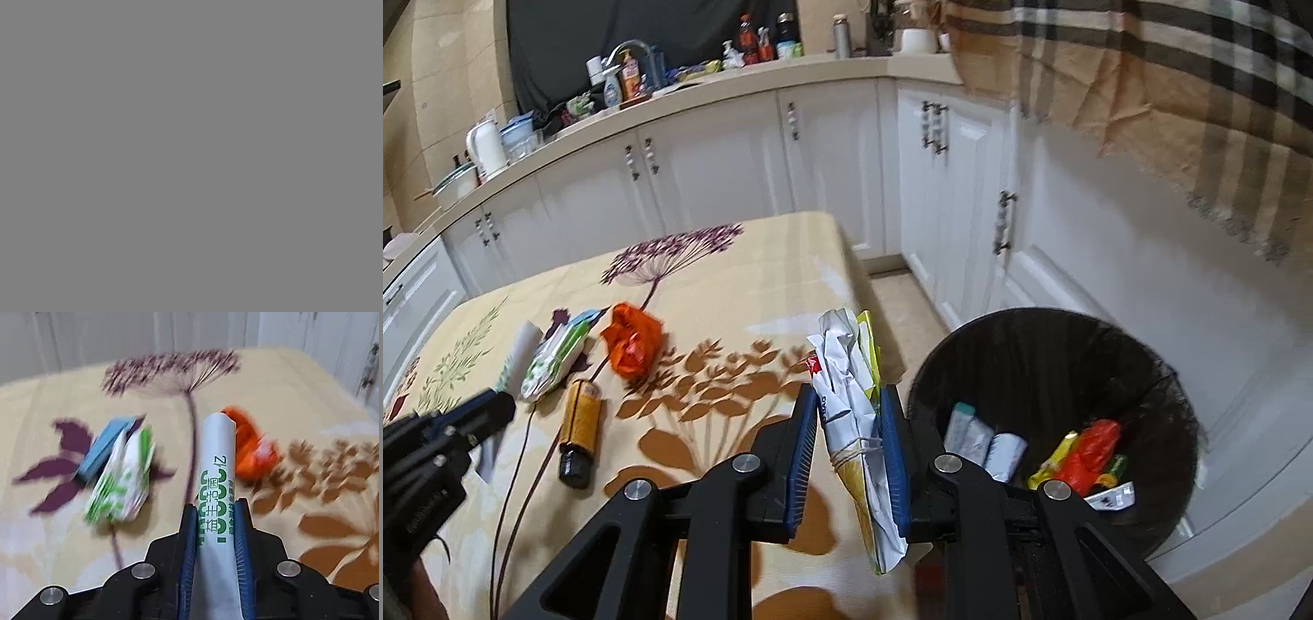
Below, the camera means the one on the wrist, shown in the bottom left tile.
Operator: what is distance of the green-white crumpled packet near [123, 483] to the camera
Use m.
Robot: 0.192 metres
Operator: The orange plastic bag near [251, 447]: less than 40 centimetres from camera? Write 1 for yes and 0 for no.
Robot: 1
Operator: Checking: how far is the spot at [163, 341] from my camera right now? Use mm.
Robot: 1066 millimetres
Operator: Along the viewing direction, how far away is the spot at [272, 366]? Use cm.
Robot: 34.6 centimetres
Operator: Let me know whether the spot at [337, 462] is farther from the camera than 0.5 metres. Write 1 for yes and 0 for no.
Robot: 0
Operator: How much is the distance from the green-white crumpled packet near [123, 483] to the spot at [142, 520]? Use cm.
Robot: 2.9 centimetres
